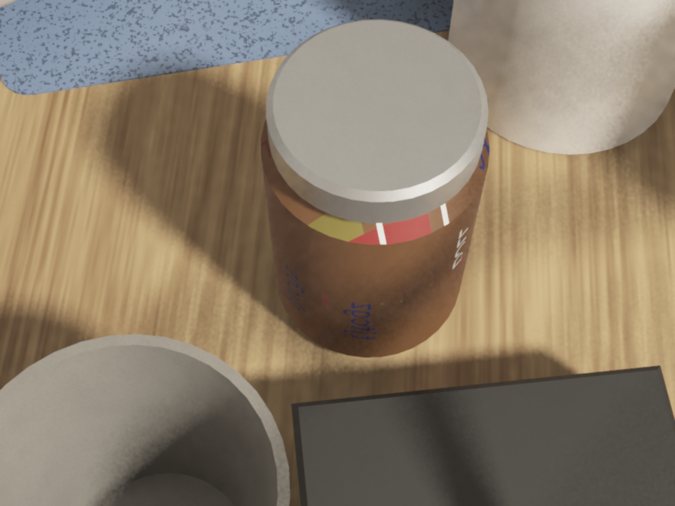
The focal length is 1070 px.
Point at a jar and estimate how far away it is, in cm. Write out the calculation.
Pixel: (373, 183)
Endpoints: (265, 188), (482, 188)
Size in pixels = 482 - 265 = 217 px
Real size ≈ 6.0 cm
Distance from the camera = focal length * real size / size in pixels = 1070 * 6.0 / 217 = 29.6 cm
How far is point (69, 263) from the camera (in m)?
0.379
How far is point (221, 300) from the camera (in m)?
0.372
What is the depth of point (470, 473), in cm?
30.0
